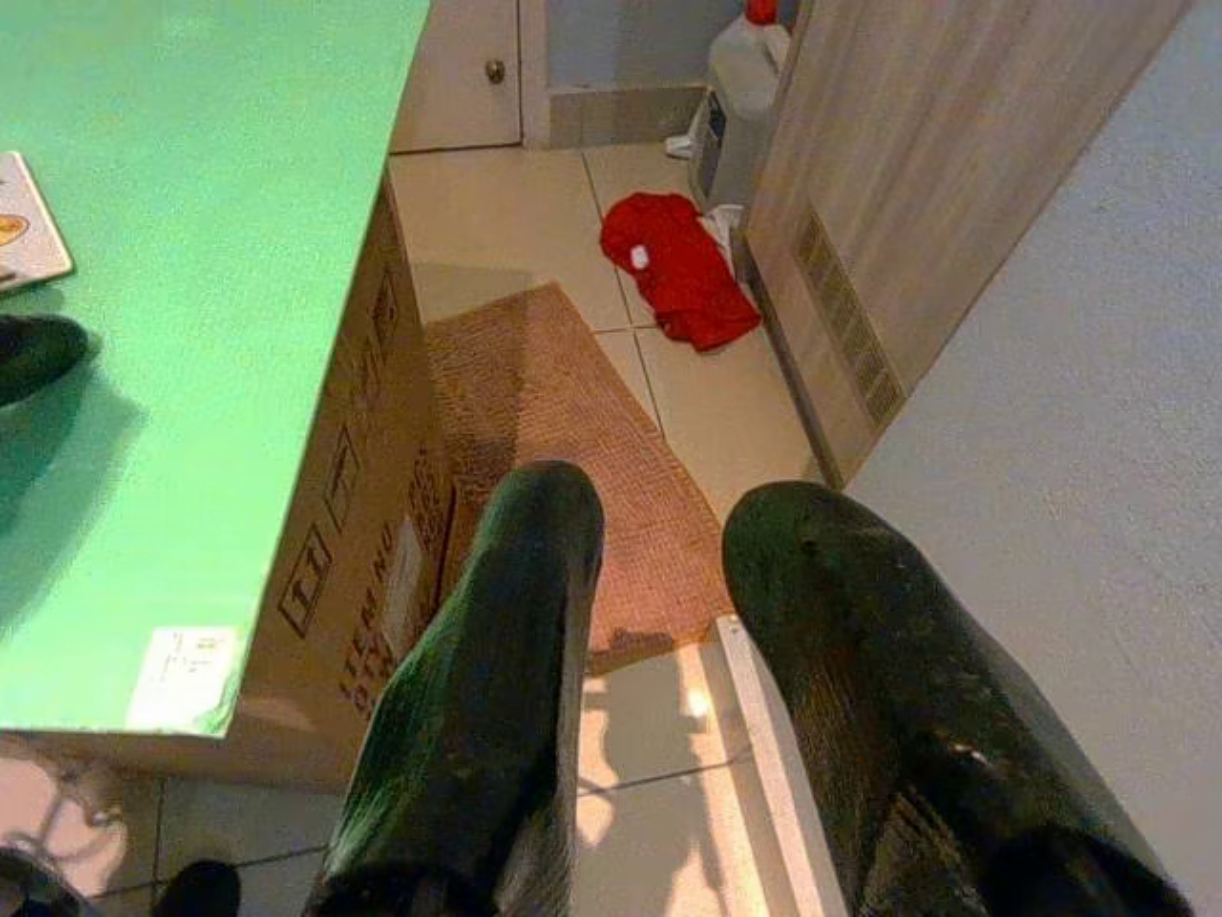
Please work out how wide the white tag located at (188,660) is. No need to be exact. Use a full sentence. From the image, the width of the white tag located at (188,660) is estimated at 2 cm.
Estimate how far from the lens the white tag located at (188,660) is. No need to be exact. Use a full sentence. The camera sees the white tag located at (188,660) at a depth of 21 cm.
